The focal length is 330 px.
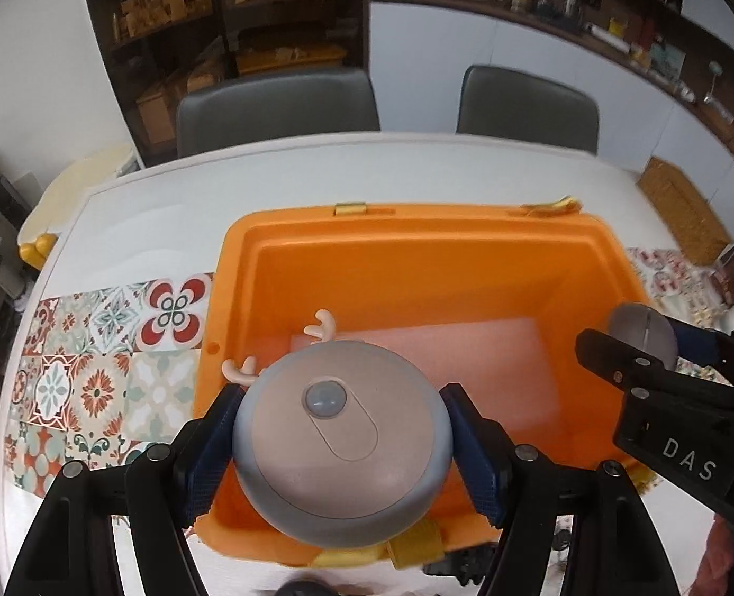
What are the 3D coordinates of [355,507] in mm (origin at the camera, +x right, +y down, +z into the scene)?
(-2, 55, 73)

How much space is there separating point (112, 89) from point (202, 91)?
0.65 meters

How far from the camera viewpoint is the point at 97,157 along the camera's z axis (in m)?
1.03

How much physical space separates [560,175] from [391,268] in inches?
19.70

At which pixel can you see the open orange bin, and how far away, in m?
[398,241], 0.209 m

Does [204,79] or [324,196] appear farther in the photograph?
[204,79]

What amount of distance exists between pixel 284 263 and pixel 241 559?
0.582ft

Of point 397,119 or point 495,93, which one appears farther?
point 397,119

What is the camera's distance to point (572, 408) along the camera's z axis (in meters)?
0.25

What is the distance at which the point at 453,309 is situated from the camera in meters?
0.28

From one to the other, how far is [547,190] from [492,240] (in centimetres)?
37.3

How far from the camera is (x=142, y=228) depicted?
15.62 inches

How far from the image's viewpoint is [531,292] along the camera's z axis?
0.27 meters

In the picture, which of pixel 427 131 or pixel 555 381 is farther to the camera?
pixel 427 131

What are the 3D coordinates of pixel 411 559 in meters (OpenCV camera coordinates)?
(0.019, 0.098, 0.093)

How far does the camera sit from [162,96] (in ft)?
2.68

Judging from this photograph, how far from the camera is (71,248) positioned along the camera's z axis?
37.8cm

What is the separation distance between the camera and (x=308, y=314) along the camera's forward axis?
10.45 inches
